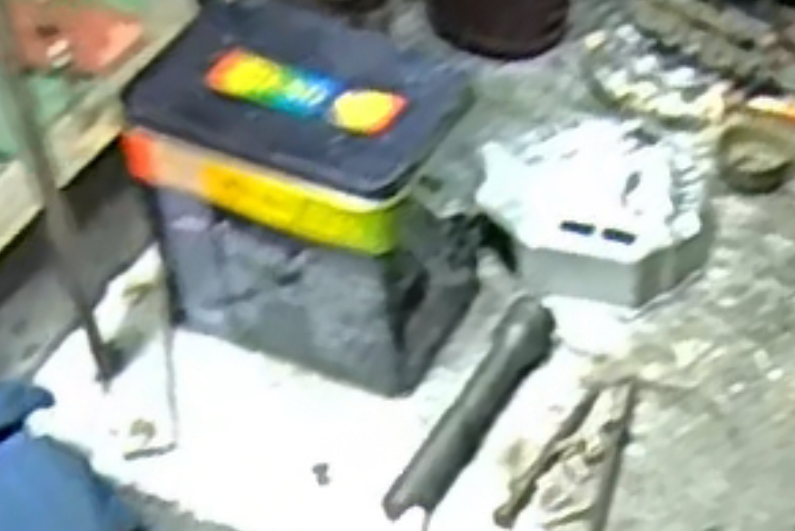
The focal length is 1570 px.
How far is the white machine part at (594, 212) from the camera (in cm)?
75.7
